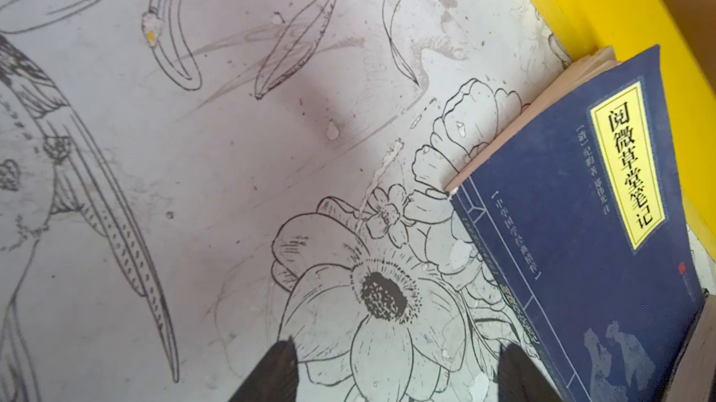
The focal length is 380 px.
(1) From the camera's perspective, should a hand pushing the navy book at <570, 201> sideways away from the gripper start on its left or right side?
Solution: Left
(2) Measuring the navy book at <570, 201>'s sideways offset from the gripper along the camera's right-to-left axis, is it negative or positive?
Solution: Negative
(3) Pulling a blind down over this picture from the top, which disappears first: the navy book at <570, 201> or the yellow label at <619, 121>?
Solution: The yellow label
